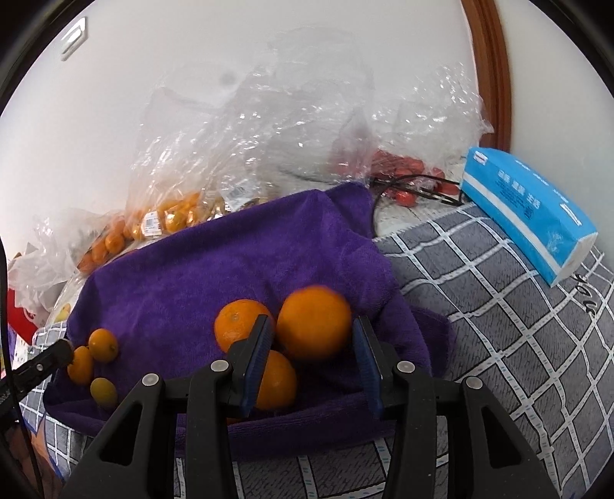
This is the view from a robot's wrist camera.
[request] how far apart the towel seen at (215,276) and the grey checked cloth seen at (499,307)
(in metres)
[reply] 0.244 m
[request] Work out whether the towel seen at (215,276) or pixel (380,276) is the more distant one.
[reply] the towel seen at (215,276)
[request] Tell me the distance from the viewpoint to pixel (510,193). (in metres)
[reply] 0.152 m
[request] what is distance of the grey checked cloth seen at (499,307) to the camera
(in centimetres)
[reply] 13.0 cm
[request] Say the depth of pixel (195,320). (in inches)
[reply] 7.0 in
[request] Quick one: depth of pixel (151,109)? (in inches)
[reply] 8.4 in
